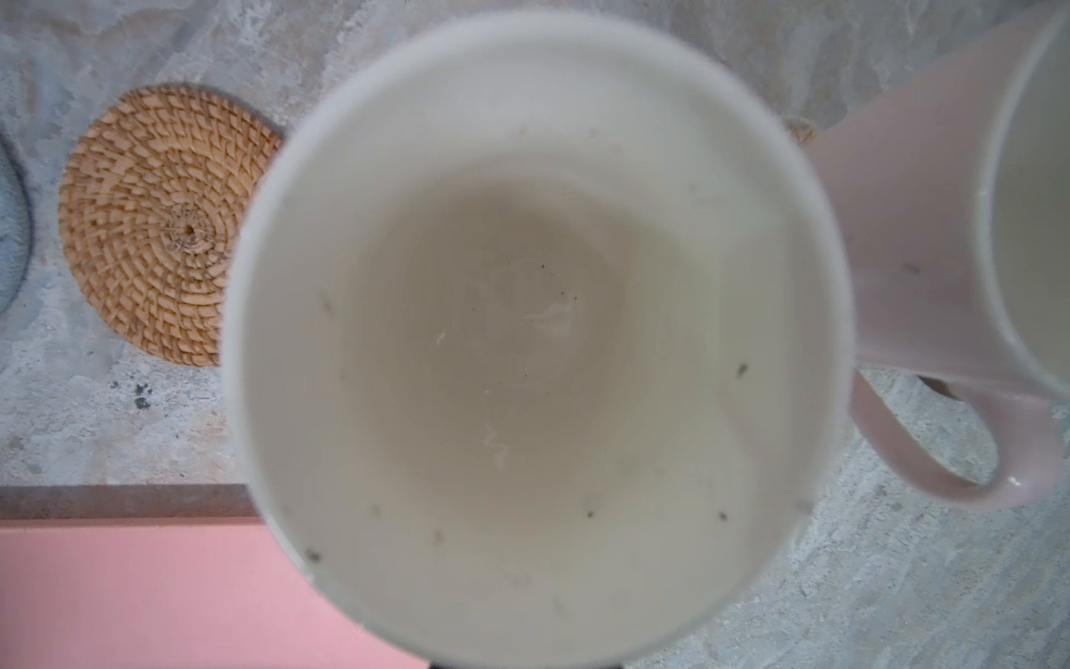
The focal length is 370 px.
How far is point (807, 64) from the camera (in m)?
0.172
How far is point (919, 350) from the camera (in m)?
0.092
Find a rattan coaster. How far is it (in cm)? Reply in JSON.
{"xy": [169, 161], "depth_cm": 16.2}
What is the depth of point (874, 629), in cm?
21.4
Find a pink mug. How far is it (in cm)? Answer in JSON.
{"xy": [945, 165], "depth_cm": 7.5}
